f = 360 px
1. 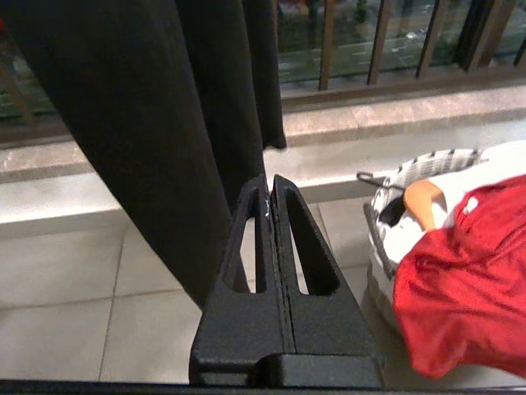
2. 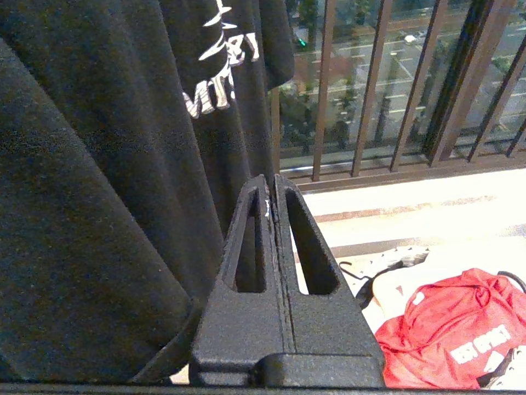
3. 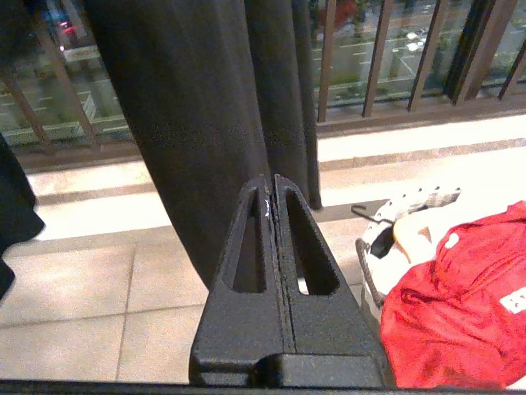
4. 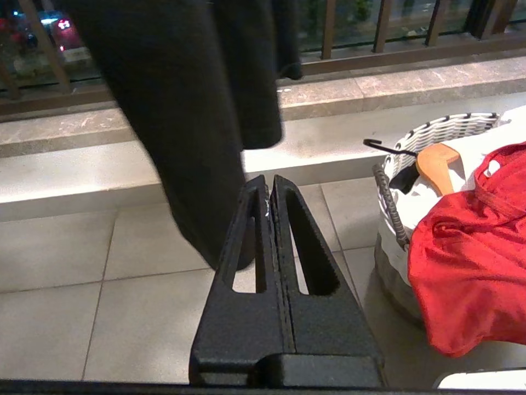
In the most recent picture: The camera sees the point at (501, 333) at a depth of 0.436 m.
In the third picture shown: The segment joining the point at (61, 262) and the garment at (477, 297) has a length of 1.080 m.
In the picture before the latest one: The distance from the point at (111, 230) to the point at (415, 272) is 0.855 m.
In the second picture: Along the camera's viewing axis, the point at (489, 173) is 1.209 m out.
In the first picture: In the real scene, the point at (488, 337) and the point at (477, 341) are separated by 0.016 m, point to point.
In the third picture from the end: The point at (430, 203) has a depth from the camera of 1.148 m.
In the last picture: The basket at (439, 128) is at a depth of 0.669 m.
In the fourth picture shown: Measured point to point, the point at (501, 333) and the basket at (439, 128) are 0.370 m apart.
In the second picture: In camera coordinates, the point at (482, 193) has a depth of 1.160 m.
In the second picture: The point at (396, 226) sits 1.265 m from the camera.
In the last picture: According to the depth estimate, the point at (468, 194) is 0.522 m from the camera.
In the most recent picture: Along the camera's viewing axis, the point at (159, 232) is 0.918 m out.
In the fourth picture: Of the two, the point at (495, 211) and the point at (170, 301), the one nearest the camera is the point at (495, 211).
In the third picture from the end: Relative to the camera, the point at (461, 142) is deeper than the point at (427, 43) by 0.281 m.
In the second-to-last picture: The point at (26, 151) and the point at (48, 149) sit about 0.070 m from each other.
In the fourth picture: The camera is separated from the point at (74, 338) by 0.732 m.
